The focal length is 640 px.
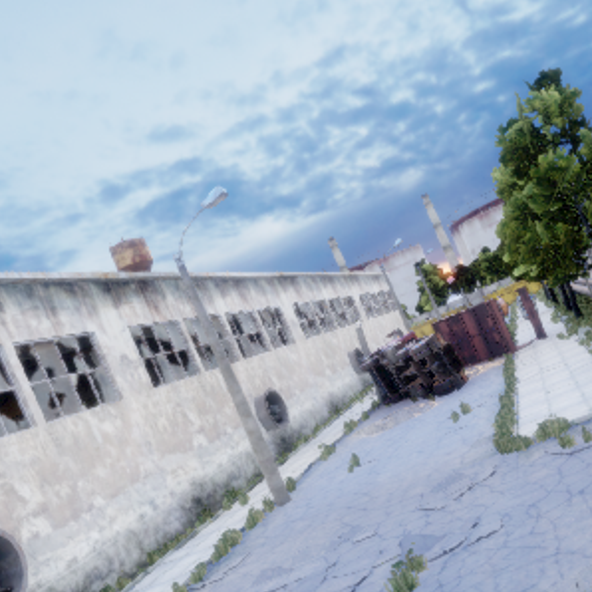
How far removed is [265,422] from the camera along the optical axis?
32.1 metres

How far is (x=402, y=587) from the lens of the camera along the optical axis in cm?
972

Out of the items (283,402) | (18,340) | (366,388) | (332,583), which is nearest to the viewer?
(332,583)

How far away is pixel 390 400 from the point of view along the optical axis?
112ft

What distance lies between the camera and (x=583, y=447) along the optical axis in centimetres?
1230

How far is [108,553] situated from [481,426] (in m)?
11.9

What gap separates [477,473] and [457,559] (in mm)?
4462

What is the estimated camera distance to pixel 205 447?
27082 mm

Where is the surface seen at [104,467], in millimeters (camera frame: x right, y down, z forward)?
(-5873, 5567, 21689)

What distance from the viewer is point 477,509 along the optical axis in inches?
469

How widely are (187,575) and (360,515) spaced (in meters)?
5.43

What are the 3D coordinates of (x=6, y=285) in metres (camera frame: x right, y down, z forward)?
(-8.59, -0.26, 21.69)

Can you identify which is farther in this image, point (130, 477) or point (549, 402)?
point (130, 477)

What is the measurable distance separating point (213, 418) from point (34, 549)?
1103 centimetres

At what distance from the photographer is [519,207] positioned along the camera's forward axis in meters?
31.4

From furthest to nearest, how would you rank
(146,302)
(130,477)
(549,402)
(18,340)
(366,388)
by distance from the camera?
(366,388) > (146,302) > (130,477) > (18,340) > (549,402)

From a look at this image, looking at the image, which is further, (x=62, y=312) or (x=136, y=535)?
(x=62, y=312)

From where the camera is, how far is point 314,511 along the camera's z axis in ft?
59.6

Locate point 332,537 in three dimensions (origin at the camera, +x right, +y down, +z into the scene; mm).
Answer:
(947, 5681, 14781)

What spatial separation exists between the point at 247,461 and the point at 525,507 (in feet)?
65.5

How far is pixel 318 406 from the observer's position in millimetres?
39721

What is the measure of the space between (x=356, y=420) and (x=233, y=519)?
13315 millimetres
